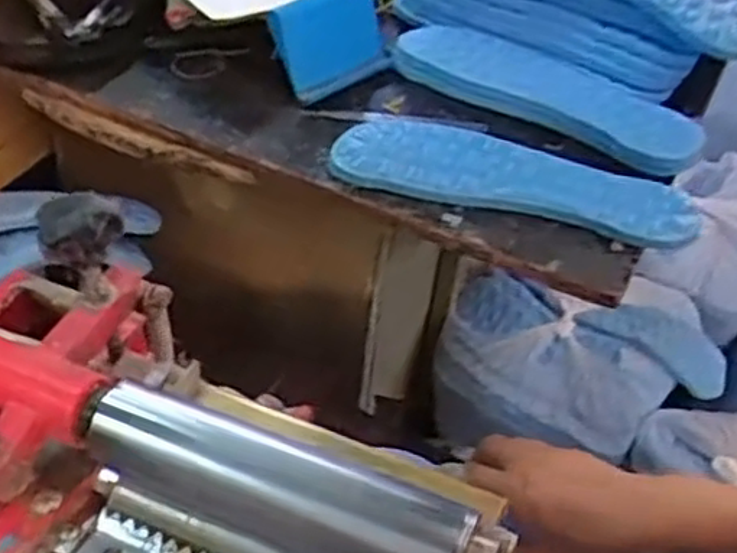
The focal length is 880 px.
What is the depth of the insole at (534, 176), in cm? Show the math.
Edges: (334, 142), (700, 219)
Physical size ~ 27.5 cm
Size in pixels = sqrt((700 - 334)**2 + (219 - 142)**2) = 374 px
Distance = focal length * physical size / size in pixels = 880 * 27.5 / 374 = 64.7 cm
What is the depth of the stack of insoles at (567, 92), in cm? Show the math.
Edges: (398, 37), (698, 157)
Physical size ~ 26.8 cm
Size in pixels = sqrt((698 - 398)**2 + (157 - 37)**2) = 323 px
Distance = focal length * physical size / size in pixels = 880 * 26.8 / 323 = 73.0 cm
